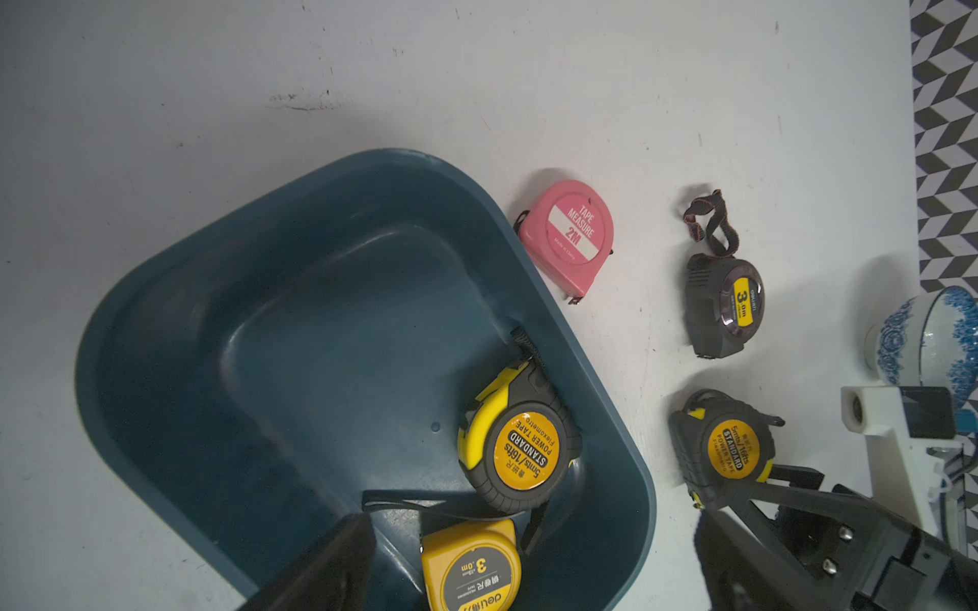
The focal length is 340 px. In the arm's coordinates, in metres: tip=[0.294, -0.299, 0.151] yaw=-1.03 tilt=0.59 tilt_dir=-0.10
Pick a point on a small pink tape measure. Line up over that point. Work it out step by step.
Small pink tape measure: at (565, 230)
Going straight down, the gripper lands at: (433, 405)
Offset right in the picture ≈ 0.086 m
Offset up in the picture ≈ 0.107 m
Picture right, in the arm's axes = (cos(yaw), sin(yaw)) = (cos(-1.03), sin(-1.03)) = (0.515, -0.857)
Picture up, in the arm's axes = (-sin(yaw), cos(yaw)) = (0.857, 0.515)
Move = offset right · picture right + offset up · picture up = 0.086 · (0.515, -0.857) + 0.107 · (0.857, 0.515) = (0.136, -0.019) m
New position = tip + move = (0.294, -0.299) + (0.136, -0.019) = (0.430, -0.318) m
Distance to move = √(0.136² + (-0.019)²) = 0.137 m
Lined up to begin with (within 0.02 m)? 0.137 ≥ 0.02, so no
